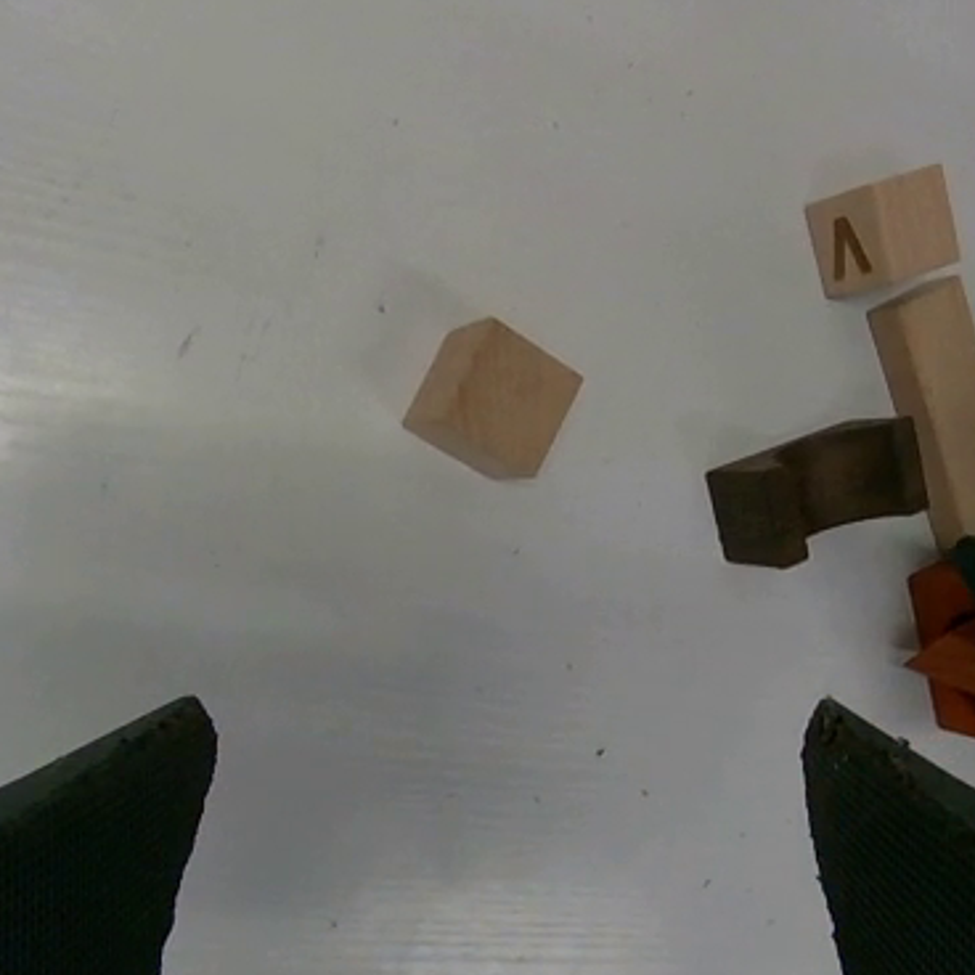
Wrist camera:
Distance the end effector must still advance to draw level with the block at (494, 401), in cm?
Approx. 11.8 centimeters.
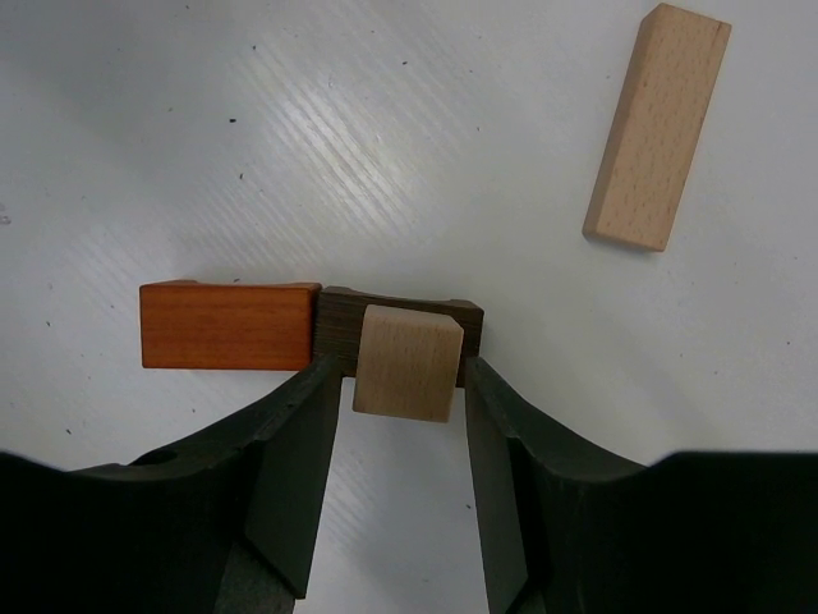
Distance the end effector must still advance to draw level with the pale long block at (680, 47), in cm?
Approx. 11.3 centimeters.
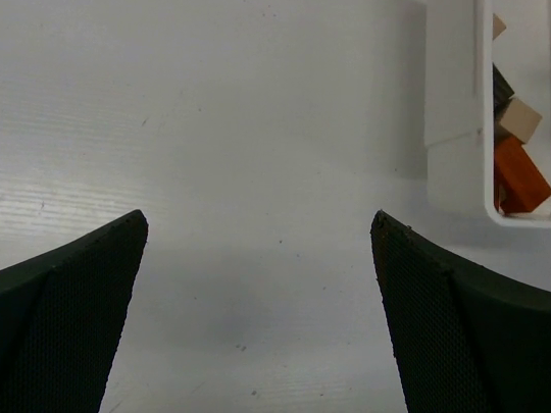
Distance the end effector must still advance to draw level with the block at (518, 119), in cm?
Approx. 17.4 centimeters.
